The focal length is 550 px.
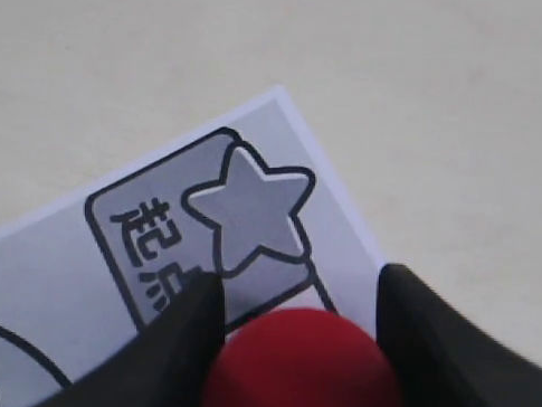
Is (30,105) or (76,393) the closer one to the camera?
(76,393)

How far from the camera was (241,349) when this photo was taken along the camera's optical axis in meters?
0.103

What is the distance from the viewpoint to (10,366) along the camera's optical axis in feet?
0.499

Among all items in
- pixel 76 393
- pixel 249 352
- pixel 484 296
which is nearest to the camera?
pixel 76 393

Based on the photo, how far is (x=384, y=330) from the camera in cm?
11.1

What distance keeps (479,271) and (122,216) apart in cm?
10.1

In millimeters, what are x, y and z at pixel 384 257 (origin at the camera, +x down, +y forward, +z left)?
(15, 154, -32)

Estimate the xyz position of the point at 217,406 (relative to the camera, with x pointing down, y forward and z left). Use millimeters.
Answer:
(36, 99, 9)

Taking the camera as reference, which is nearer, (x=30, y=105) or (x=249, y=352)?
(x=249, y=352)

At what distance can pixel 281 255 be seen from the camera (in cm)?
15.5

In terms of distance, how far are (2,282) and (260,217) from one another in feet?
0.244

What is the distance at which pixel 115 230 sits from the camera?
15.9 cm

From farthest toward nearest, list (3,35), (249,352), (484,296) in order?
(3,35)
(484,296)
(249,352)

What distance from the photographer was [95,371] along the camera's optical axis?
0.079 m

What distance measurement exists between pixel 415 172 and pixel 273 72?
2.08 inches

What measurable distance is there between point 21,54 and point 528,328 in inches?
6.65

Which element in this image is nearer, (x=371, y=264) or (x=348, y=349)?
(x=348, y=349)

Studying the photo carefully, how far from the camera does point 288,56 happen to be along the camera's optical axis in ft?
0.556

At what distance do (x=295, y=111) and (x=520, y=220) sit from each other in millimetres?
71

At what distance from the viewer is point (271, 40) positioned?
0.561 feet

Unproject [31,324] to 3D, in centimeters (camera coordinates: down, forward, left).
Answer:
(3.3, 15.4, 6.5)

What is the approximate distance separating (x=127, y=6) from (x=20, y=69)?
0.039m

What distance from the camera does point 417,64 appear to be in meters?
0.167
